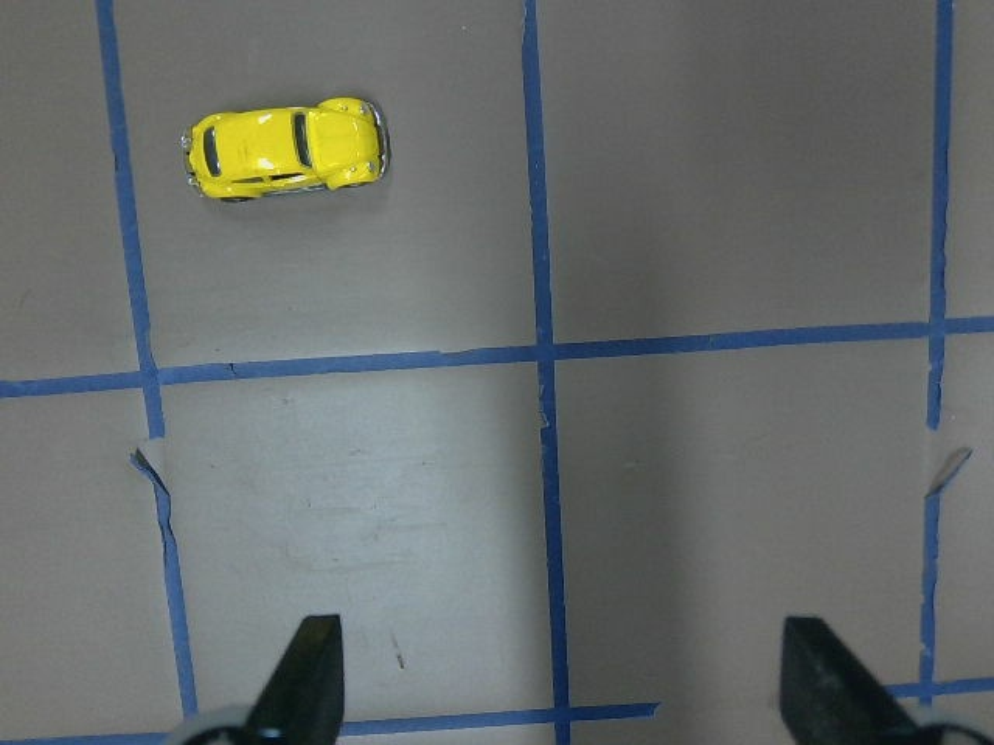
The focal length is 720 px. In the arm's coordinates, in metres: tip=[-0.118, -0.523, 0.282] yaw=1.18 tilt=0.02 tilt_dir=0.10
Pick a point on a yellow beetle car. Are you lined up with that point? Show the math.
Yellow beetle car: at (243, 155)
Where the gripper would land: (516, 409)
Error right in the picture ≈ -0.150 m
Error up in the picture ≈ 0.148 m
Picture right, in the arm's axes = (cos(yaw), sin(yaw)) = (cos(1.18), sin(1.18)) = (0.381, 0.925)
Picture up, in the arm's axes = (-sin(yaw), cos(yaw)) = (-0.925, 0.381)
Move = error right × picture right + error up × picture up = -0.150 × (0.381, 0.925) + 0.148 × (-0.925, 0.381) = (-0.194, -0.082) m
Target = tip + move = (-0.118, -0.523) + (-0.194, -0.082) = (-0.312, -0.605) m
Length of the move = √((-0.194)² + (-0.082)²) = 0.211 m
Lined up (within 0.02 m)? 0.211 ≥ 0.02, so no
